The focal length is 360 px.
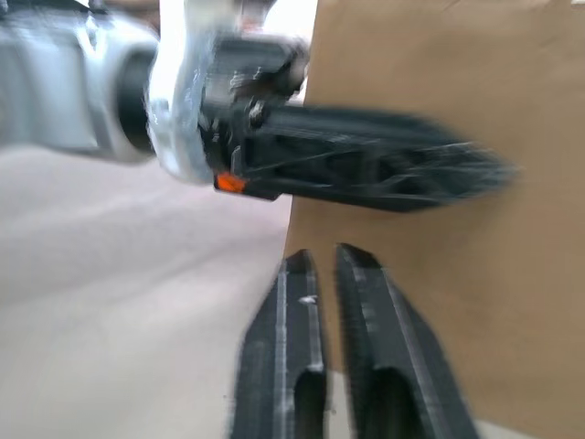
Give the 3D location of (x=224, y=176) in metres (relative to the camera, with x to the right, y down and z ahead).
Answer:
(-0.024, -0.016, 0.132)

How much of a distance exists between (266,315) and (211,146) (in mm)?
74

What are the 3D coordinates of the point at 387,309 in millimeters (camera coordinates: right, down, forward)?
(19, 17, 67)

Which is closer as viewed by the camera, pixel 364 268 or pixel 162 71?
pixel 364 268

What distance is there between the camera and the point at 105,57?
12.4cm

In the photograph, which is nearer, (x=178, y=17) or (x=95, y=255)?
(x=178, y=17)

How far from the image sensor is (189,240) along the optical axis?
0.228 m

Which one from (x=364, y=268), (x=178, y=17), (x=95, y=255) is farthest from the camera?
(x=95, y=255)

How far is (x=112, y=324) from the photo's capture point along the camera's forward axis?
0.596 ft

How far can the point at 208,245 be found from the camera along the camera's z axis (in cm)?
22.5

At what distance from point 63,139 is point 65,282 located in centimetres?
10.2

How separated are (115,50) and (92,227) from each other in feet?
0.483

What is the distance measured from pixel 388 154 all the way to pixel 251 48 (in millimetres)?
61

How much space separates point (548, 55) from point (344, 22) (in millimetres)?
54

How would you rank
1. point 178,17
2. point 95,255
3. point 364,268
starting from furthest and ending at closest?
point 95,255 > point 178,17 > point 364,268

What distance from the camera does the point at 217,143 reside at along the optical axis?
0.120 meters

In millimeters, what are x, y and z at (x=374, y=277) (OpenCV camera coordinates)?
(18, 12, 74)

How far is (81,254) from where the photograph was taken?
218 mm

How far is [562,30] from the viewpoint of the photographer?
0.280ft

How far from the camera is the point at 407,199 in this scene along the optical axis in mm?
104

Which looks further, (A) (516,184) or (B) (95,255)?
(B) (95,255)

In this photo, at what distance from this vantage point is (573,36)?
0.085m
